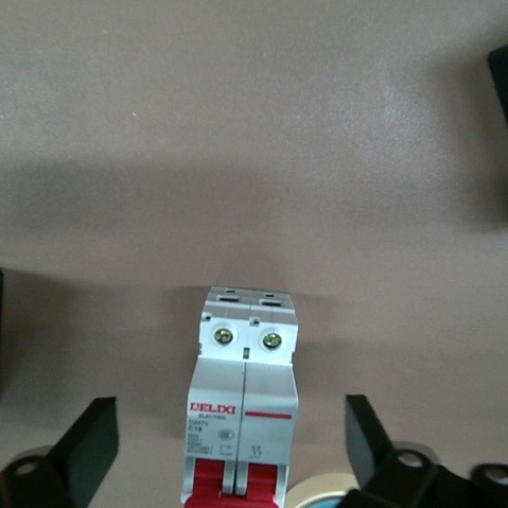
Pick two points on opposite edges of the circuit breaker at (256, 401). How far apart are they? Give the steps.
Actual size ≈ 3.5 cm
Edges: (188, 397), (297, 404)
Size in the image = √((297 − 188)² + (404 − 397)²) = 109 px
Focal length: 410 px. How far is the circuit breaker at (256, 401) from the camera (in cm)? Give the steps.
Distance = focal length × actual size / size in the image = 410 × 3.5 / 109 = 13.2 cm
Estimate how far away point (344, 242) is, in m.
0.183
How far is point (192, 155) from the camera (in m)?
0.174
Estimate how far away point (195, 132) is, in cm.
17.2
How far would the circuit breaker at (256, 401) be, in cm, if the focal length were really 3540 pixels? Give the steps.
Distance = focal length × actual size / size in the image = 3540 × 3.5 / 109 = 113.7 cm
